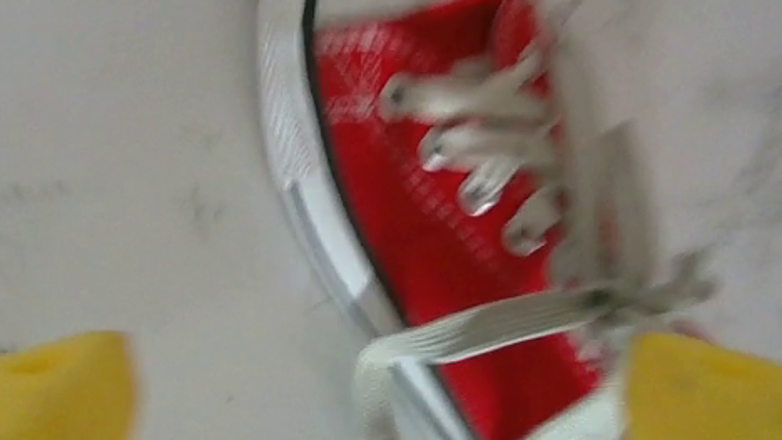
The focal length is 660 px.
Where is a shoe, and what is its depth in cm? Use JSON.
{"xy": [465, 206], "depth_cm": 16.9}
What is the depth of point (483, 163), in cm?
16.6
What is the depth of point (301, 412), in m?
0.171
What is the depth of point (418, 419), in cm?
18.5
